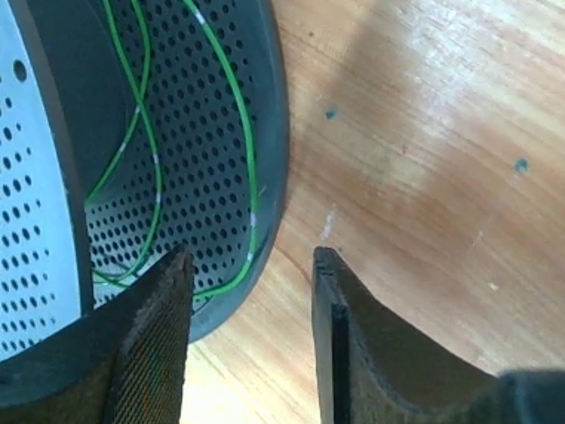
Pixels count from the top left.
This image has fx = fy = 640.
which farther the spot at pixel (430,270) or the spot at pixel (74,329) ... the spot at pixel (430,270)
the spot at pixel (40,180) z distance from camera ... 11.4 centimetres
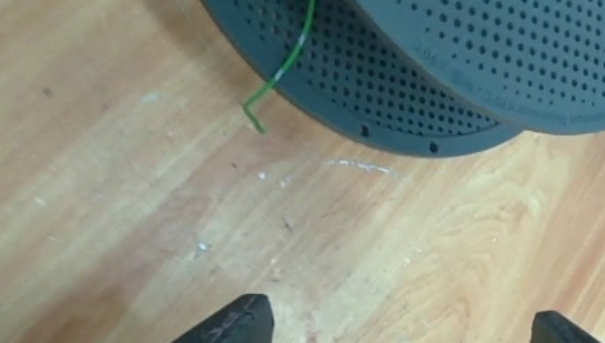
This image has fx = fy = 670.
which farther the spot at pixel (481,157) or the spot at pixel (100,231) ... the spot at pixel (481,157)
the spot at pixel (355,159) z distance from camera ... 23.4 centimetres
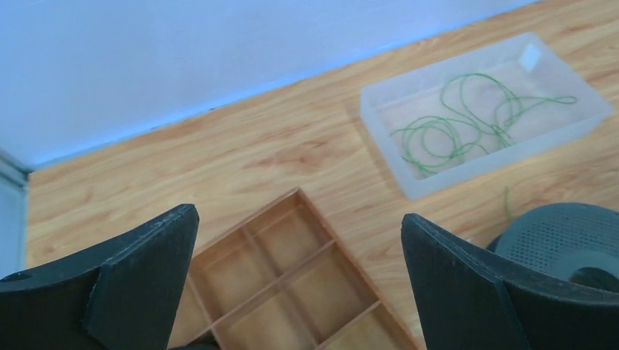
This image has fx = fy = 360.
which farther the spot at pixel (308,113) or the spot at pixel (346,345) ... the spot at pixel (308,113)
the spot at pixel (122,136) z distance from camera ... 59.1 centimetres
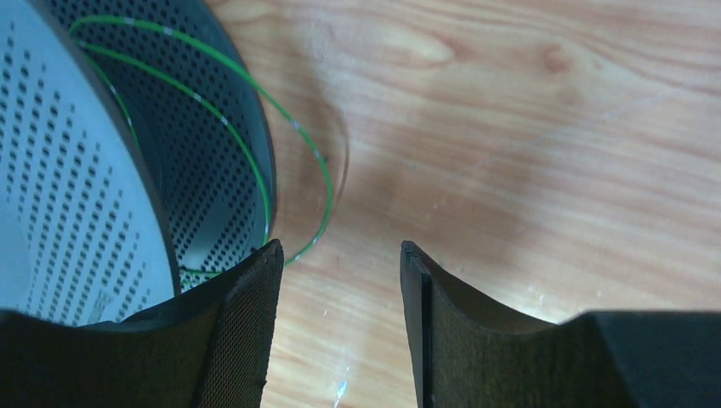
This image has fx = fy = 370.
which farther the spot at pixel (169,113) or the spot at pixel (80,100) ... the spot at pixel (169,113)
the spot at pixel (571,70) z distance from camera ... 11.5 centimetres
